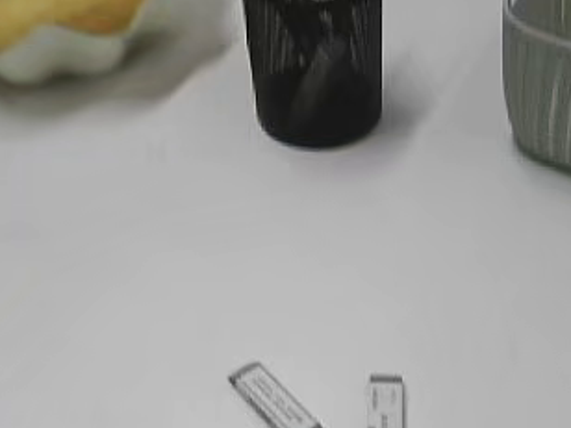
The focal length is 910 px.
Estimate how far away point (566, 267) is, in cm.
45.9
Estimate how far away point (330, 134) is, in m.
0.504
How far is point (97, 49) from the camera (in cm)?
50.9
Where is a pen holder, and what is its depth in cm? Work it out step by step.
Location: (316, 47)
Edges: (247, 37), (380, 37)
Apparent span = 380 − 247 = 133 px
Physical span ≈ 7.0 cm
Depth = focal length × physical span ÷ apparent span = 910 × 7.0 ÷ 133 = 47.9 cm
